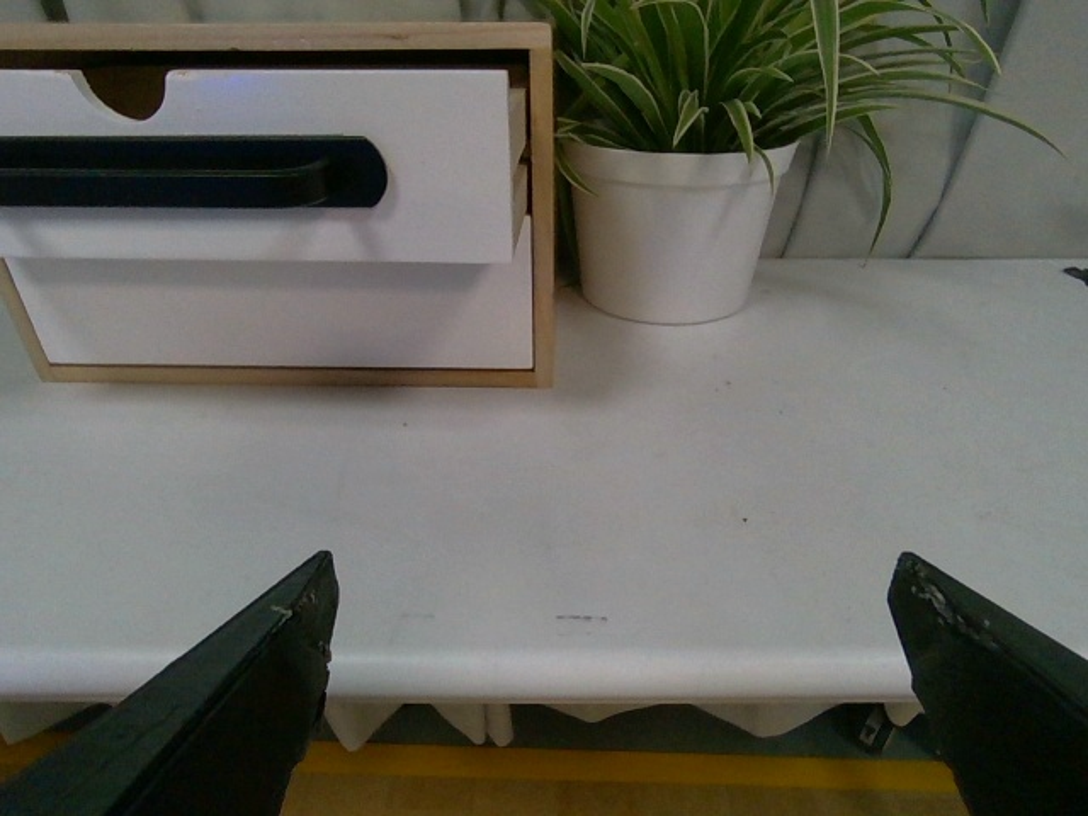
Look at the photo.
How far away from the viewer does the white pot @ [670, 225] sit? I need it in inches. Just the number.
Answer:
18.9
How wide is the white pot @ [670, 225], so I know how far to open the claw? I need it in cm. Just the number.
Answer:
14.1
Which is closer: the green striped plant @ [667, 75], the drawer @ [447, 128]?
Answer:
drawer
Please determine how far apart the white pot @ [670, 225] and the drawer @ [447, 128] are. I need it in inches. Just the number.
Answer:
9.5
